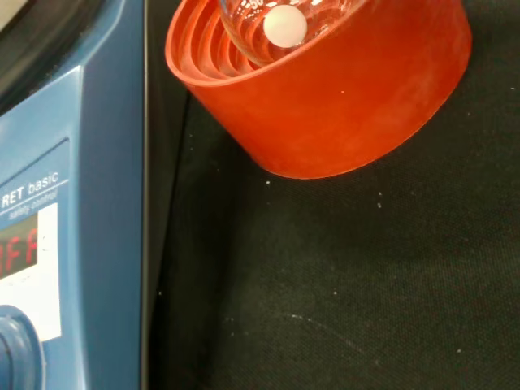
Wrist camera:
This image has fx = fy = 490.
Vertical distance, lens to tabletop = 12.0 centimetres.
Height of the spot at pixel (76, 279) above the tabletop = 4.2 centimetres.
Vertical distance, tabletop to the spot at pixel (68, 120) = 5.8 centimetres.
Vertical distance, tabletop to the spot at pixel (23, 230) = 4.9 centimetres.
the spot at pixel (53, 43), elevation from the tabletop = 6.3 centimetres.
